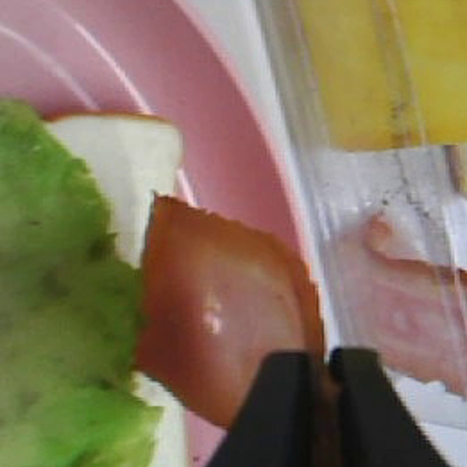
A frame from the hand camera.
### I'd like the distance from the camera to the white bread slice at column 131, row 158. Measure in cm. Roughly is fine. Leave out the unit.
21

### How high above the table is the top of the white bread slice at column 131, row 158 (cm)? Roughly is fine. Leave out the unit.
3

